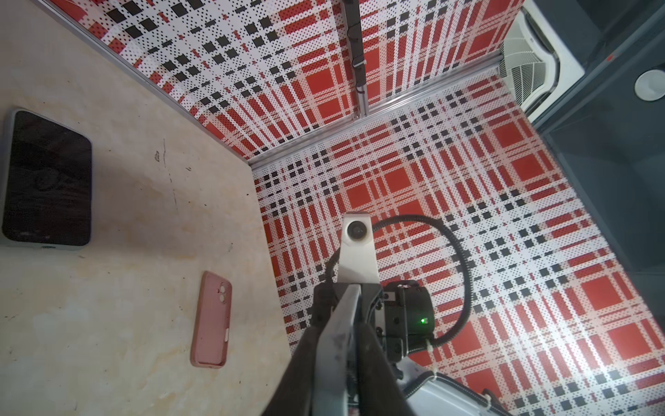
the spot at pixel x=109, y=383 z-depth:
26.2 cm.
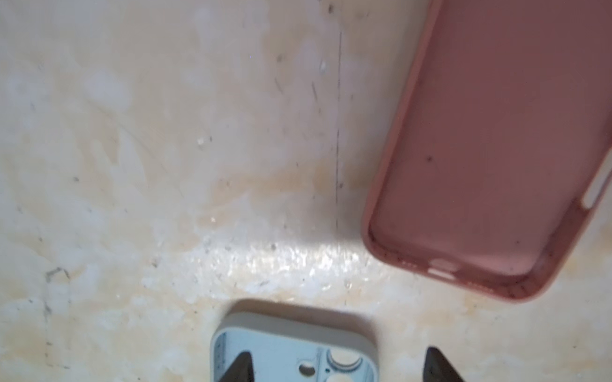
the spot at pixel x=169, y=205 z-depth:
13.5 cm.
